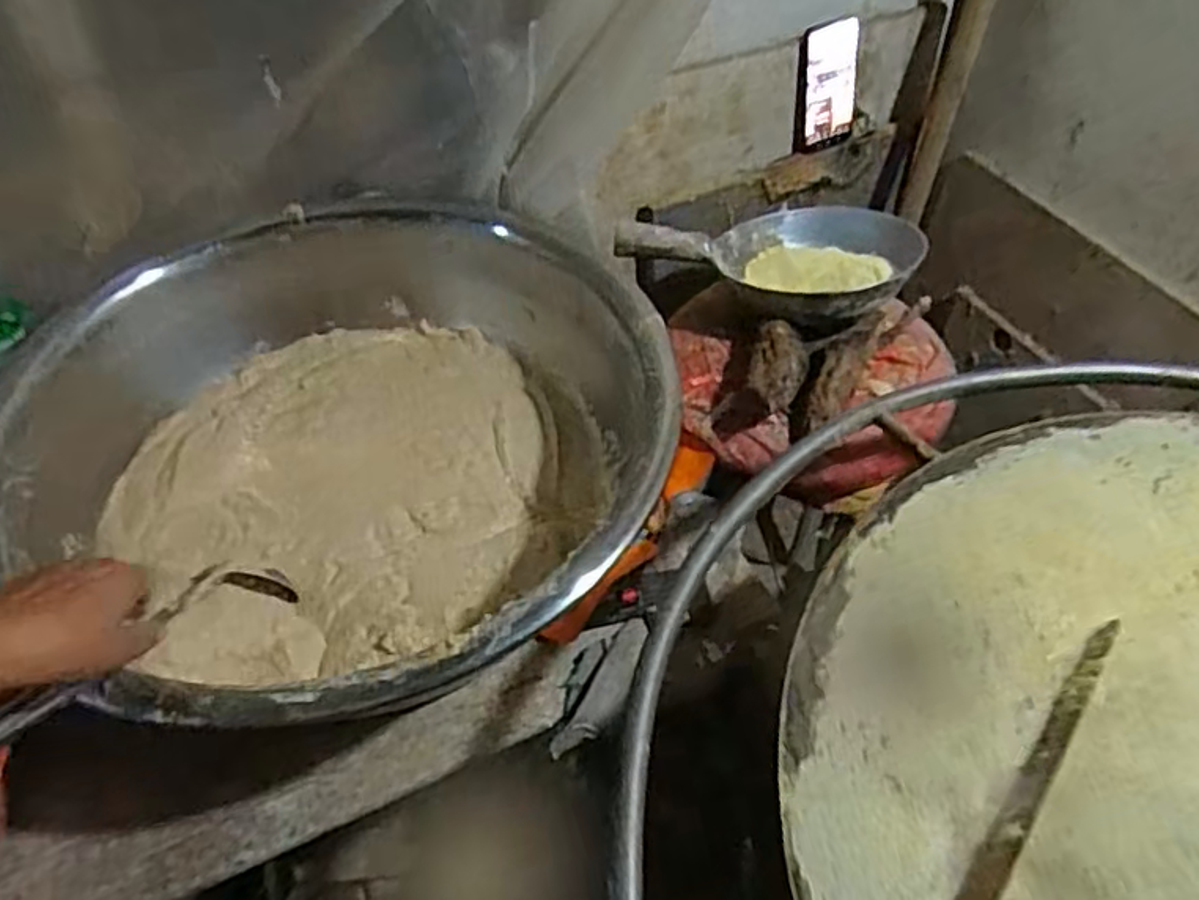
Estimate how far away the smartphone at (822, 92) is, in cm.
113.4
